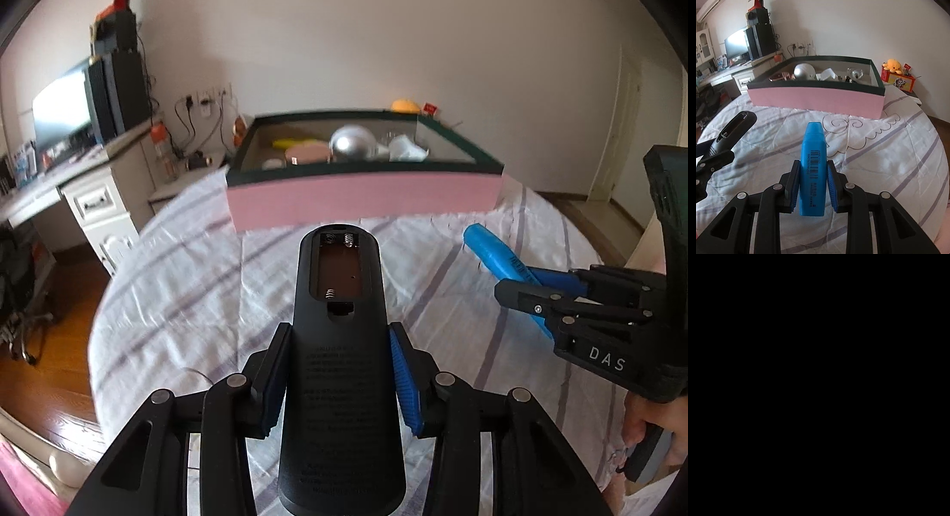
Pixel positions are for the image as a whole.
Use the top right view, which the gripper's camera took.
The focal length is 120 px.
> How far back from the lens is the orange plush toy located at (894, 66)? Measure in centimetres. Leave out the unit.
84.2
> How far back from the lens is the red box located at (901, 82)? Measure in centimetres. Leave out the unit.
90.5
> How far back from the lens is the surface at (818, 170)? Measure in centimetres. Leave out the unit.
10.0
